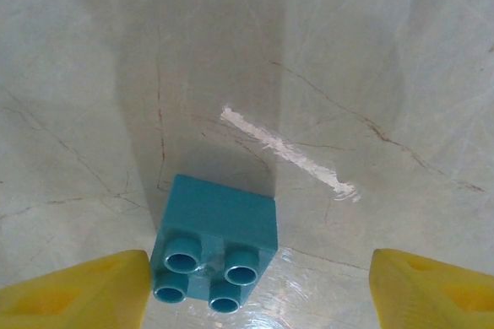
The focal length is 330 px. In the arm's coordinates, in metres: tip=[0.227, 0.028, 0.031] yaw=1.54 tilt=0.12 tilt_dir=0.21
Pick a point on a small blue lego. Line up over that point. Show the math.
Small blue lego: at (217, 243)
Where the gripper would land: (259, 266)
Error right in the picture ≈ -0.011 m
Error up in the picture ≈ 0.011 m
Picture right, in the arm's axes = (cos(yaw), sin(yaw)) = (cos(1.54), sin(1.54)) = (0.031, 1.000)
Picture up, in the arm's axes = (-sin(yaw), cos(yaw)) = (-1.000, 0.031)
Move = error right × picture right + error up × picture up = -0.011 × (0.031, 1.000) + 0.011 × (-1.000, 0.031) = (-0.011, -0.011) m
New position = tip + move = (0.227, 0.028) + (-0.011, -0.011) = (0.216, 0.017) m
Length of the move = √((-0.011)² + (-0.011)²) = 0.016 m
Lined up already (within 0.02 m)? 0.016 < 0.02, so yes
